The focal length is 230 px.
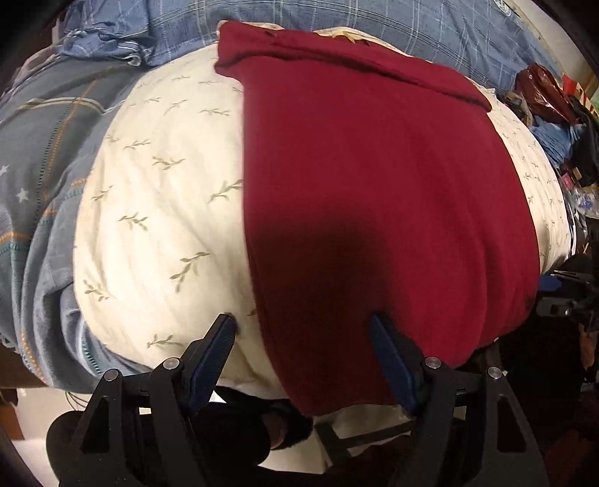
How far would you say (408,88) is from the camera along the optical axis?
208 mm

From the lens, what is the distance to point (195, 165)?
0.454 feet

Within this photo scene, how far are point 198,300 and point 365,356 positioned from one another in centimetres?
10.0

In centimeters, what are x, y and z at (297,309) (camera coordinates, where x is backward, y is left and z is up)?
(-12.2, 0.3, -2.8)

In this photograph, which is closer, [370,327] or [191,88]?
[370,327]

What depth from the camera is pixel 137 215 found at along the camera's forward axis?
126mm

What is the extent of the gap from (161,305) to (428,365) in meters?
0.137

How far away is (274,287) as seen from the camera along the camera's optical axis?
12.2cm

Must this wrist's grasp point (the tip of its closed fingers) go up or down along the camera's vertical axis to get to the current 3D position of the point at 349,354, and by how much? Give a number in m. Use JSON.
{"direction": "down", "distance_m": 0.021}

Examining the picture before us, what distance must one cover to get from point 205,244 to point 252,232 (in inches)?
1.14

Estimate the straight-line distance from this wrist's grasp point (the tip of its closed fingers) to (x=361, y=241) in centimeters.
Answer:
5.5

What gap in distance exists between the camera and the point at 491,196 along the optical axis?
169 mm

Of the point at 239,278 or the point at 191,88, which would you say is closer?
the point at 239,278

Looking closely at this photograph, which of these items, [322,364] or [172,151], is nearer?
[322,364]

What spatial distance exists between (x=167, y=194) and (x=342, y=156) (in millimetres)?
123

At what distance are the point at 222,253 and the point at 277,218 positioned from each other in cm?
3.7

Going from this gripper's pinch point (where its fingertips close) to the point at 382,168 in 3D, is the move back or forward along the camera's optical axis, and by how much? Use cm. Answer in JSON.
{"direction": "forward", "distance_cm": 2.3}

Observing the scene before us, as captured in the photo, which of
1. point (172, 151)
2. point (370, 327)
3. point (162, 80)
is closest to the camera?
point (370, 327)

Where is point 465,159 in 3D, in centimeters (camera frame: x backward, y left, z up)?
(-18.0, -16.9, 10.0)

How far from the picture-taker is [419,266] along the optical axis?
134 mm

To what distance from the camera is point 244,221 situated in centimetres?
12.9

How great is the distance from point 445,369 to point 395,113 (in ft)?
0.708

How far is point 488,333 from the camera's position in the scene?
0.458ft

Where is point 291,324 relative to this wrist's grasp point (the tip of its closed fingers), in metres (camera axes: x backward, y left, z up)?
(0.009, 0.006, -0.002)

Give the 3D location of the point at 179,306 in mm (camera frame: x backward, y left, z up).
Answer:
(-116, 70, -29)

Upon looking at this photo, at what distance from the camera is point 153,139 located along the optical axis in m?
0.147

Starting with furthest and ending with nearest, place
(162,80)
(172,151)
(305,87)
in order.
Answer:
(162,80), (305,87), (172,151)
